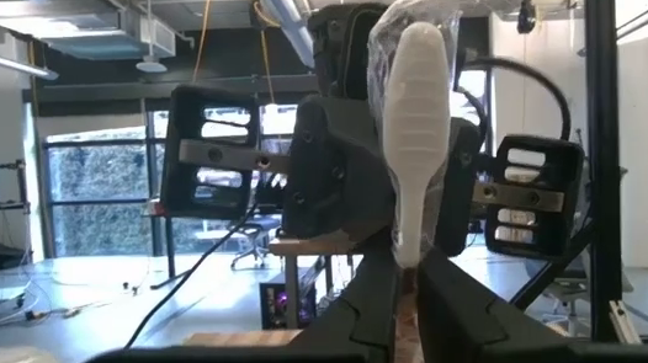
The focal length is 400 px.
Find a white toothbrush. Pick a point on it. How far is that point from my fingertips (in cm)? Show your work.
Where the fingertips would meet: pixel (407, 264), depth ≈ 11.0 cm
White toothbrush: pixel (415, 112), depth ≈ 9.1 cm
Forward = object depth - fingertip depth = 9.1 - 11.0 = -1.9 cm
Right of the fingertips ≈ 0.0 cm
Down from the fingertips ≈ -3.8 cm
Straight-line distance = √(forward² + right² + down²) = √((-1.9)² + 0.0² + (-3.8)²) = 4.2 cm
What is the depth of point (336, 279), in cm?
291.6
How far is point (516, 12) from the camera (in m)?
4.24
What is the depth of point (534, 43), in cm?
425.3
